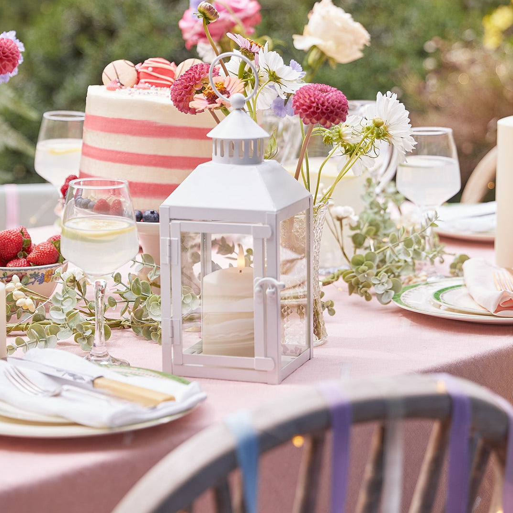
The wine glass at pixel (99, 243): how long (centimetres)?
20 cm
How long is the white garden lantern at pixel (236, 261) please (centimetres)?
34 cm
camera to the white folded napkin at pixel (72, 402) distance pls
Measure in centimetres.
128 cm
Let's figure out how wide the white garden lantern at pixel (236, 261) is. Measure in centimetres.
16 cm
